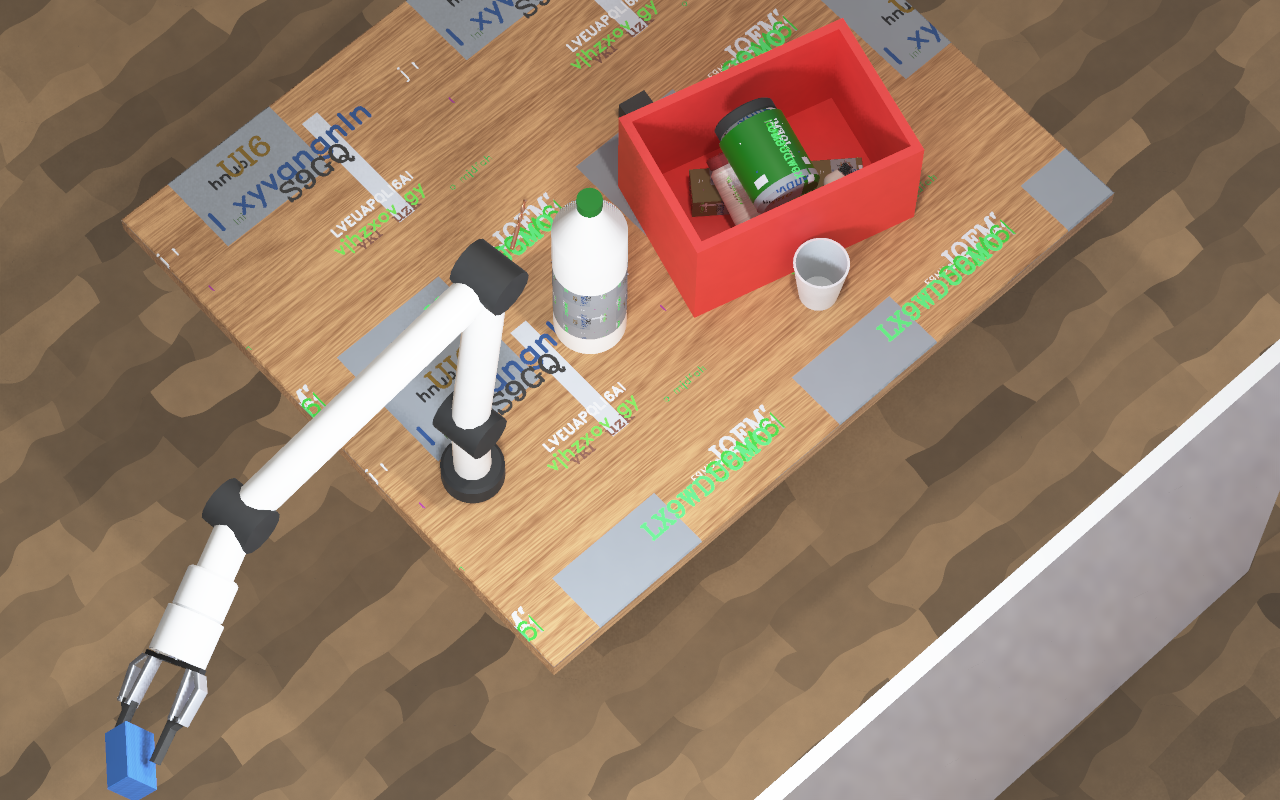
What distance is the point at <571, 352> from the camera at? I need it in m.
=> 4.7 m
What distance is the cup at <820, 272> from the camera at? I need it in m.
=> 4.8 m
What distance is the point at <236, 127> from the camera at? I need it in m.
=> 5.6 m
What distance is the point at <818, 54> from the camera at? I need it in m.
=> 4.8 m
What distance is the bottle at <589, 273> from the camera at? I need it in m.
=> 4.5 m
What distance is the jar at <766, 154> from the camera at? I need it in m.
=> 4.7 m
